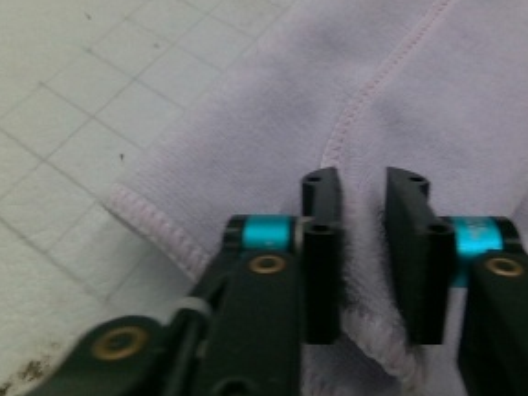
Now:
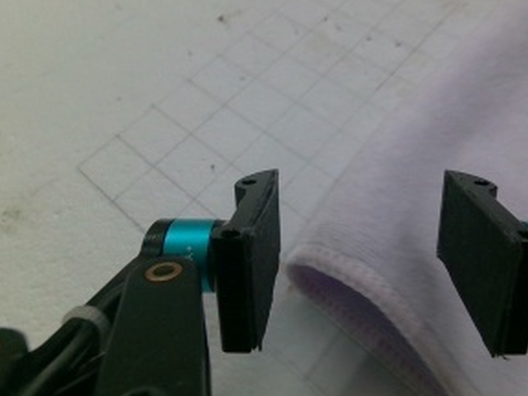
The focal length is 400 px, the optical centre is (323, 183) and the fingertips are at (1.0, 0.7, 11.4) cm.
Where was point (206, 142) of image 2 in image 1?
[112, 126]
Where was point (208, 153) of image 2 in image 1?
[115, 139]
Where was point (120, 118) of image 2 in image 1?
out of view
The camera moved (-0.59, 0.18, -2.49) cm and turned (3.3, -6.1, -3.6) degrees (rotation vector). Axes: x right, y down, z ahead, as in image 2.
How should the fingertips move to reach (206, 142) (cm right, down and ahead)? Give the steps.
In image 1: (112, 126)
Lens distortion: small
Corrected for the turn = (112, 126) rotated by (-3.3, 6.1, 3.6) degrees = (168, 140)
Disparity in x = 168 - 206 = -38 px
Pixels from centre = 168 - 323 = -155 px
Depth = (focal length * move right - pixels from centre * move ahead) / disparity = (400 * (-0.59) - (-155) * (-2.49)) / (-38) = (-236 - 385.95) / (-38) = -621.95 / (-38) = 16.4 cm
Right of the camera = (x - centre x) * depth / focal length = (206 - 323) * 16.4 / 400 = -4.8 cm
Down from the camera = (y - centre y) * depth / focal length = (142 - 183) * 16.4 / 400 = -1.7 cm
From the fingertips = (right, down, depth) - fingertips = (-4.8, -1.7, 16.4) - (1.0, 0.7, 11.4) = (-5.8, -2.4, 5.0) cm
If I closed now, would that point be between the fingertips? no
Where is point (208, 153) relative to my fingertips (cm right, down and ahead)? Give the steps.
In image 1: (115, 139)
Lens distortion: small
Corrected for the turn = (115, 139) rotated by (-3.3, 6.1, 3.6) degrees = (170, 153)
Disparity in x = 170 - 208 = -38 px
Pixels from centre = 170 - 323 = -153 px
Depth = (focal length * move right - pixels from centre * move ahead) / disparity = (400 * (-0.59) - (-153) * (-2.49)) / (-38) = (-236 - 380.97) / (-38) = -616.97 / (-38) = 16.2 cm
Right of the camera = (x - centre x) * depth / focal length = (208 - 323) * 16.2 / 400 = -4.7 cm
Down from the camera = (y - centre y) * depth / focal length = (153 - 183) * 16.2 / 400 = -1.2 cm
From the fingertips = (right, down, depth) - fingertips = (-4.7, -1.2, 16.2) - (1.0, 0.7, 11.4) = (-5.7, -1.9, 4.8) cm
If I closed now, would that point be between the fingertips? no
